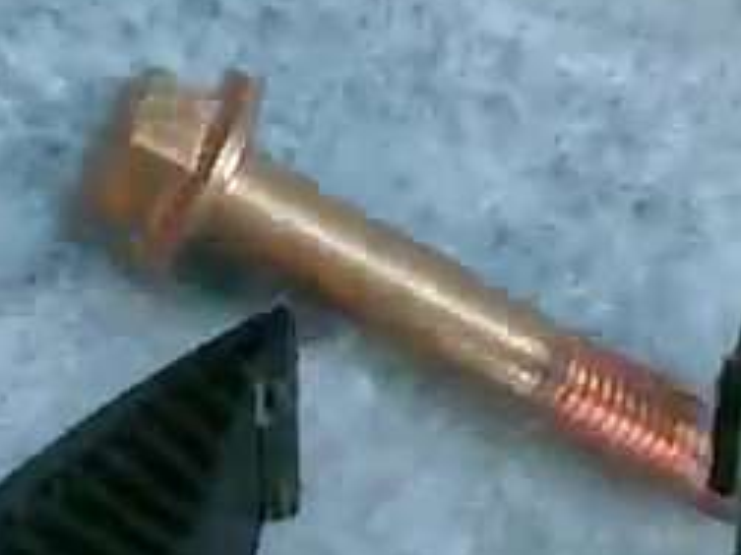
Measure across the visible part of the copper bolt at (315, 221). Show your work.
Physical size ≈ 6.2 cm
Edges: (108, 130), (684, 383)
Size in the image = √((684 - 108)² + (383 - 130)²) = 629 px
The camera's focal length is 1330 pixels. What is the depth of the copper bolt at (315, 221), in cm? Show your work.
Distance = focal length × physical size / size in the image = 1330 × 6.2 / 629 = 13.1 cm
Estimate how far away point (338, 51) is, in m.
0.12
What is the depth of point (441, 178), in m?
0.13
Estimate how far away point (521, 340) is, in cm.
12.5
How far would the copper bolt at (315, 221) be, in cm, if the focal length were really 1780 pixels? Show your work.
Distance = focal length × physical size / size in the image = 1780 × 6.2 / 629 = 17.5 cm
